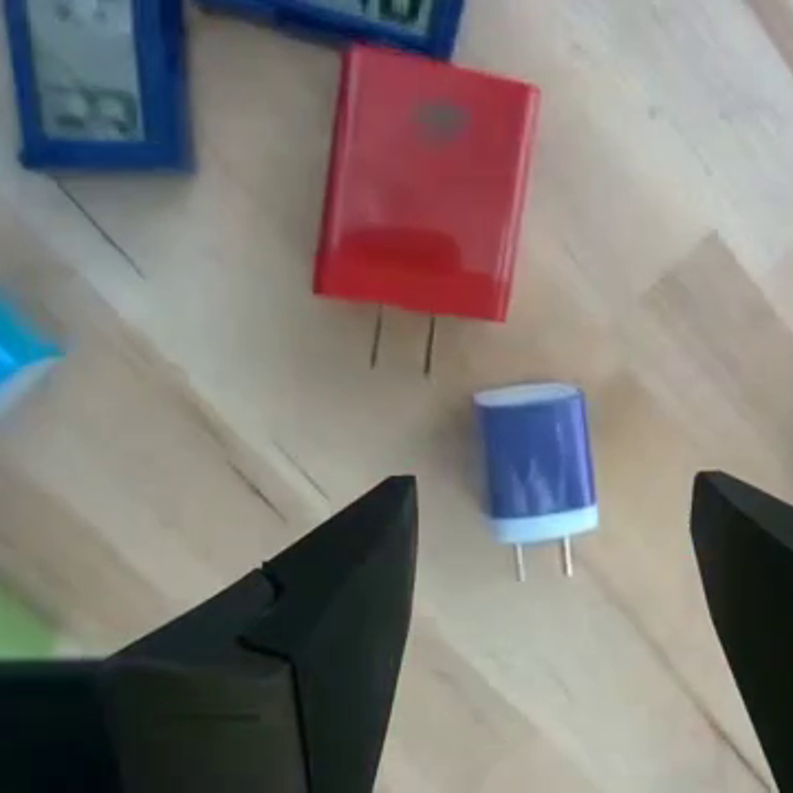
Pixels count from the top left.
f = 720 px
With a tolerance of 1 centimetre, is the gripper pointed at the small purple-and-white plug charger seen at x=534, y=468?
No

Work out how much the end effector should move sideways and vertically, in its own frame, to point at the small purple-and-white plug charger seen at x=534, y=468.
0.1 inches to the left / 0.9 inches down

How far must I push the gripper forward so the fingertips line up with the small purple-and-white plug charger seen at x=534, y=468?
2.3 inches

